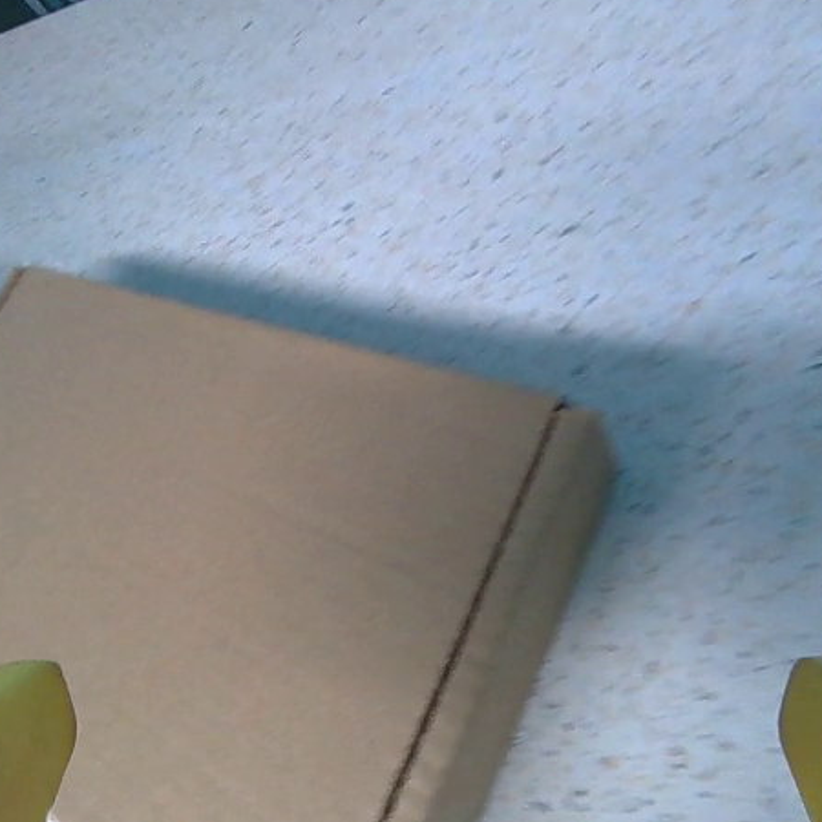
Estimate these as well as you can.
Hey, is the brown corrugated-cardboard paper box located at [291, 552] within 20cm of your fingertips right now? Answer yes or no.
Yes.
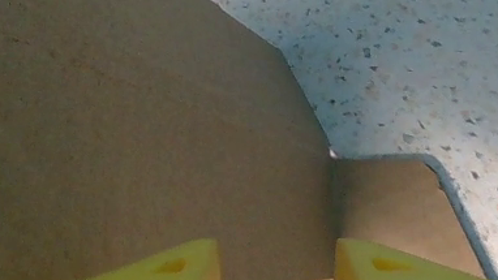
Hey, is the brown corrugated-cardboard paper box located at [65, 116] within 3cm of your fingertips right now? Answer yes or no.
No.
